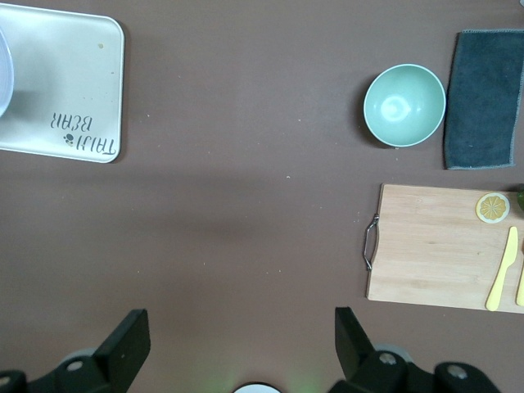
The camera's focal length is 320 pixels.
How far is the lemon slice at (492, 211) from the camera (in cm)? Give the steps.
Actual span ≈ 5.7 cm
Opposite edges: (492, 192), (492, 223)
Apparent span = 223 - 192 = 31 px
Distance from the camera = focal length × actual span / apparent span = 320 × 5.7 / 31 = 58.8 cm
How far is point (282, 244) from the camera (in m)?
0.635
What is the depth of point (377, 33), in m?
0.550
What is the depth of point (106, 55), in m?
0.590
